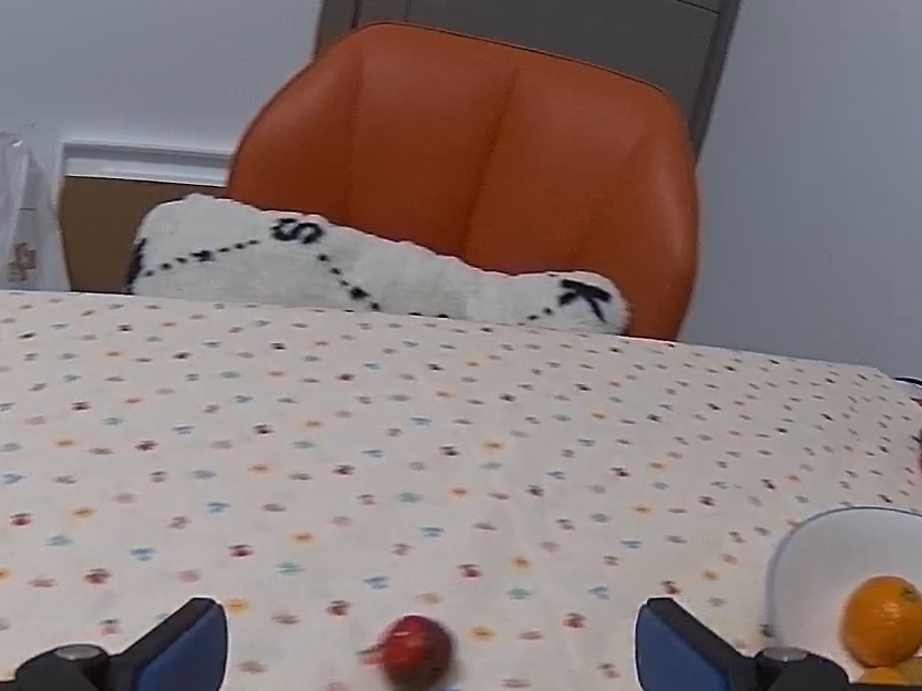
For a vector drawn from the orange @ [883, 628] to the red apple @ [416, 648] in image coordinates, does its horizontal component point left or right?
left

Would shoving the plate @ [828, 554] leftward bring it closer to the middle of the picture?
yes

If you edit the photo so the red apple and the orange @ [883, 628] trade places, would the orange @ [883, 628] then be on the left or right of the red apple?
left

